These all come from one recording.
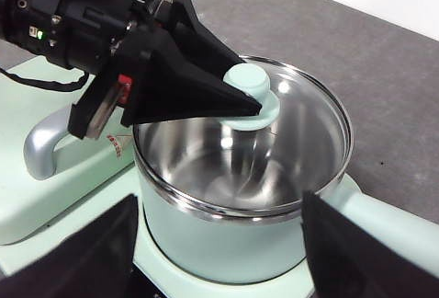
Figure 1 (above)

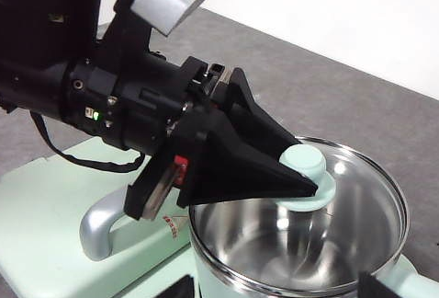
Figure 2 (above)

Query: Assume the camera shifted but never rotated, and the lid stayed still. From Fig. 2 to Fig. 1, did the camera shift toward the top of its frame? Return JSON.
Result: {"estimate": "no"}
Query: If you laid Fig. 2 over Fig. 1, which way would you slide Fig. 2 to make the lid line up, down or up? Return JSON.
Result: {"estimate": "up"}
